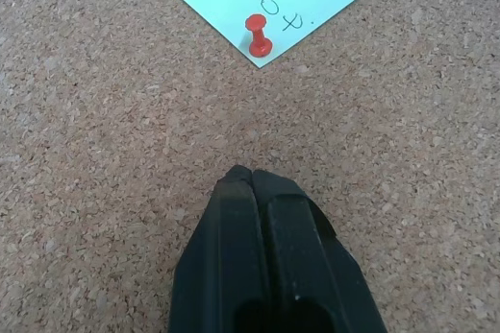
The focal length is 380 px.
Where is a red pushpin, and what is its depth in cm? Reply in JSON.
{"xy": [258, 35], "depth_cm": 12.0}
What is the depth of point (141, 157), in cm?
11.2
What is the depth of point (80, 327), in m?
0.092
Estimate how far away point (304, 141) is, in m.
0.111
